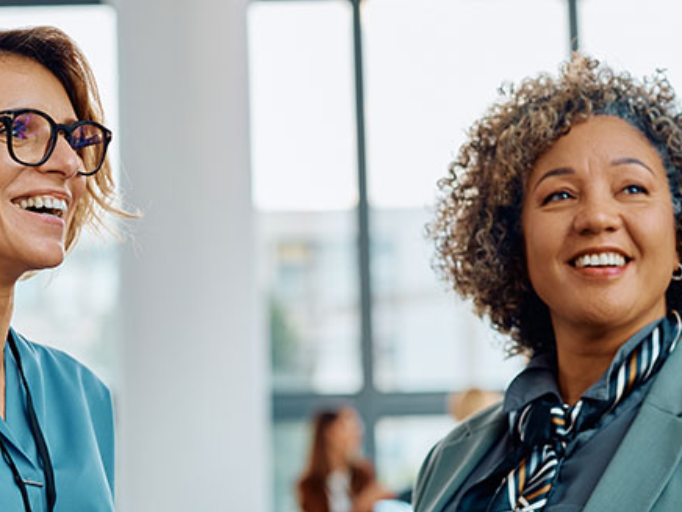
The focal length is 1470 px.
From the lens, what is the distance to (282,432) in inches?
292

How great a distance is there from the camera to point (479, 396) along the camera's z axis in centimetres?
505

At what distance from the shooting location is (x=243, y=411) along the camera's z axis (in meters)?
7.01

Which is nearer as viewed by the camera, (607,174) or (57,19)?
(607,174)

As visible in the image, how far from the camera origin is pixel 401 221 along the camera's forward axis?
300 inches

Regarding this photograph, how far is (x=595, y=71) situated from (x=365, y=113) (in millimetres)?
5484

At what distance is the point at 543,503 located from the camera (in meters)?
1.81

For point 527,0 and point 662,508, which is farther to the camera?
point 527,0

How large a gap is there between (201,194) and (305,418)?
1.33 m

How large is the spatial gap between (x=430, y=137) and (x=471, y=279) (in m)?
5.40

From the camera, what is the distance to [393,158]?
758 cm

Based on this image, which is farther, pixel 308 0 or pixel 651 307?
pixel 308 0

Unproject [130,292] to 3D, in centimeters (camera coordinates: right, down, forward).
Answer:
(-99, 17, 683)

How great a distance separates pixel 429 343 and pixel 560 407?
5.60m

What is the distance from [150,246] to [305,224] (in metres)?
1.05

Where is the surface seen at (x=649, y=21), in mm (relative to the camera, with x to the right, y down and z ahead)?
(1586, -1213, 7775)

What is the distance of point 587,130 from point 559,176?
76 millimetres

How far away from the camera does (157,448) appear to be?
6.93 m

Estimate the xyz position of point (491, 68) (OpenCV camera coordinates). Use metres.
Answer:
(0.77, -0.97, 7.70)

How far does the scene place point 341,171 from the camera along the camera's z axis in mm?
7606

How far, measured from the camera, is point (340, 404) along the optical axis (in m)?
7.45
